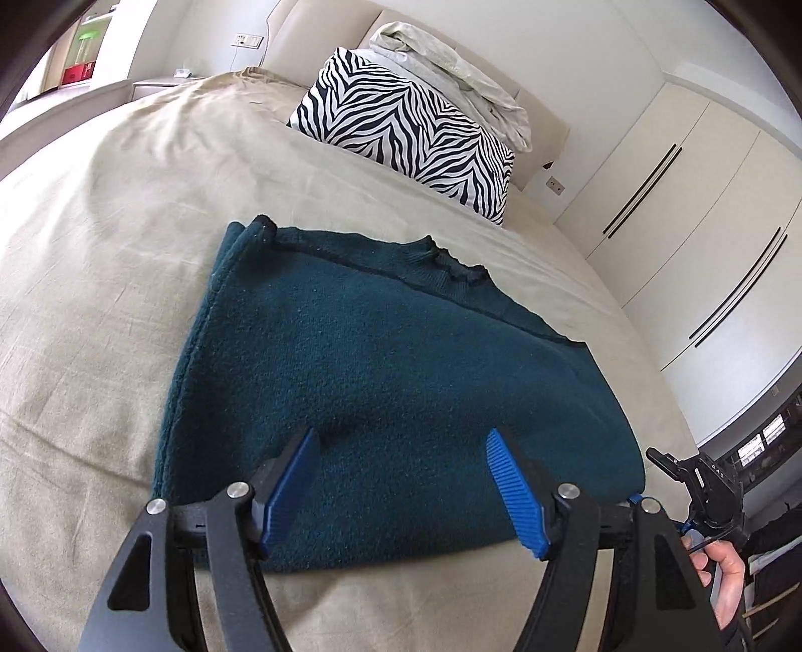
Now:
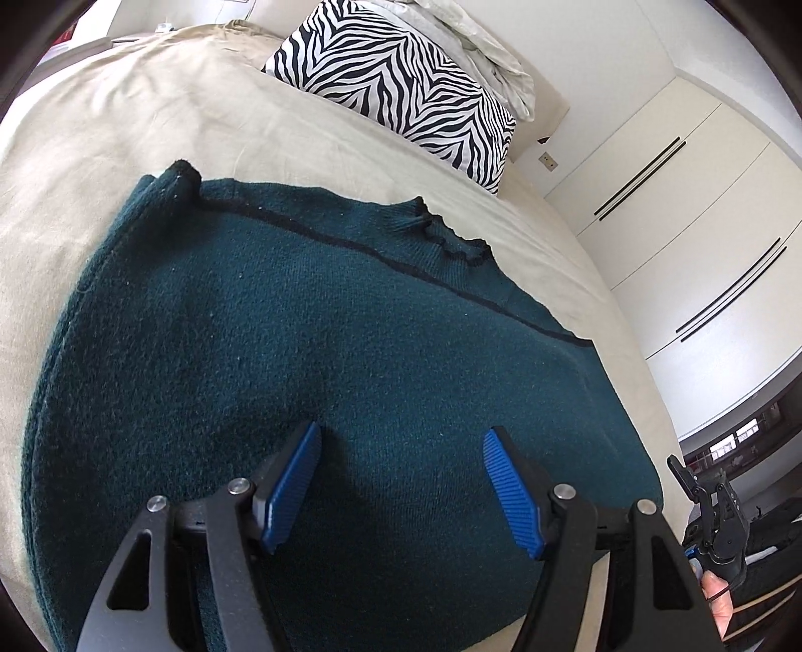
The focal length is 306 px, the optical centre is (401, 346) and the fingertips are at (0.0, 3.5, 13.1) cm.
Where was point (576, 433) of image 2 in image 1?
[569, 422]
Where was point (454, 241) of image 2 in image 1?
[458, 268]
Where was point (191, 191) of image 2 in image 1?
[272, 237]
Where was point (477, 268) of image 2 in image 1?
[477, 287]
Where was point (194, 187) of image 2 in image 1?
[274, 234]
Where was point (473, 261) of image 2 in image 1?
[473, 282]
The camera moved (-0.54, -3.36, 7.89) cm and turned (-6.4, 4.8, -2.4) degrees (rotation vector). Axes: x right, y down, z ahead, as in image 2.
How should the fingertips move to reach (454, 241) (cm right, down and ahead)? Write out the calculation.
Match in image 1: (458, 268)
Lens distortion: small
Corrected for the turn = (458, 268) rotated by (6.4, -4.8, 2.4) degrees = (437, 234)
Parallax in x = 437 - 454 = -17 px
Pixels from centre = 437 - 401 = 36 px
Depth = (focal length * move right - pixels from centre * move ahead) / parallax = (306 * (-0.54) - 36 * 7.89) / (-17) = (-165.24 - 284.04) / (-17) = -449.28 / (-17) = 26.4 cm
Right of the camera: about 4.9 cm
Down from the camera: about -9.5 cm
From the fingertips = (right, down, depth) - fingertips = (4.9, -9.5, 26.4) - (0.0, 3.5, 13.1) = (4.9, -13.0, 13.3) cm
If I closed now, would that point be between the fingertips? no
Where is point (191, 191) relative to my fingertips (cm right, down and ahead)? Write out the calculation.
Match in image 1: (272, 237)
Lens distortion: too large to triangulate
Depth by eye: about 11.5 cm
Right of the camera: about -10.8 cm
Down from the camera: about -8.0 cm
From the fingertips = (right, down, depth) - fingertips = (-10.8, -8.0, 11.5) - (0.0, 3.5, 13.1) = (-10.8, -11.5, -1.6) cm
If I closed now, would that point be between the fingertips? no
